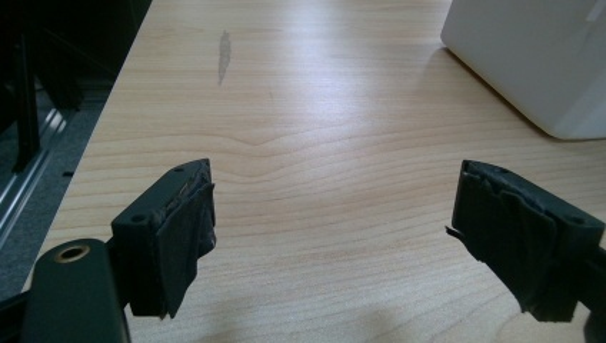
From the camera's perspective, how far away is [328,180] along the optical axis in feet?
0.560

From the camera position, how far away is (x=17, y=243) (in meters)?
0.764

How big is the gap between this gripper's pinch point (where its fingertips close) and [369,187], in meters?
0.063

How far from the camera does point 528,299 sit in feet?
0.241

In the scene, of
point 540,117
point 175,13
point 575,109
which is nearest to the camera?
point 575,109

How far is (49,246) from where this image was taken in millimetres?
129

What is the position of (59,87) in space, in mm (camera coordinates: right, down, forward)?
(-832, -286, 1049)

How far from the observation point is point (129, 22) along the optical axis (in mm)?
962

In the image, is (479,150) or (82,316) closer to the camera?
(82,316)

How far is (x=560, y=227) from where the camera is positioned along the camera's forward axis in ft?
0.210

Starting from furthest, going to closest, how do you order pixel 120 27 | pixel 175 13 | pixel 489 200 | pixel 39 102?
pixel 39 102 > pixel 120 27 > pixel 175 13 > pixel 489 200

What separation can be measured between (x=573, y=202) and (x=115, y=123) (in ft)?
0.900

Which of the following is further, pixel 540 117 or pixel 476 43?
pixel 476 43

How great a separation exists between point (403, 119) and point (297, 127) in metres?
0.077

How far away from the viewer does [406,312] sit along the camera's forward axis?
0.125 m

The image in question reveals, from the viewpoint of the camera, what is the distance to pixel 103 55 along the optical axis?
106.3 cm

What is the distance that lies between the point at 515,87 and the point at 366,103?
4.59 inches

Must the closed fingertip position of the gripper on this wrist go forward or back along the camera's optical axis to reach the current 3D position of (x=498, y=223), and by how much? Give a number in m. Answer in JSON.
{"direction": "back", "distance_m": 0.033}

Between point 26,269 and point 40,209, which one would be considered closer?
point 26,269

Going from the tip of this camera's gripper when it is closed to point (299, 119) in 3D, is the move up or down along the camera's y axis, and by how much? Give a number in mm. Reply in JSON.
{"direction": "up", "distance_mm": 42}

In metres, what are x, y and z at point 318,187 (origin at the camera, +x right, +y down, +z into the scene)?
(0.008, 0.009, 0.167)

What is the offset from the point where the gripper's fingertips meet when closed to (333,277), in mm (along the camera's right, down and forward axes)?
(3, 38, 18)

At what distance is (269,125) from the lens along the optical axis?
0.654ft

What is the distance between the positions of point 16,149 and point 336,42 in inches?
45.10

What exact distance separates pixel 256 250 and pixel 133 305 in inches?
2.72

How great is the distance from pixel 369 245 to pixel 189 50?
0.709ft

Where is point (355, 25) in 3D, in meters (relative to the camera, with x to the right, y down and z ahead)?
(0.056, -0.158, 0.332)
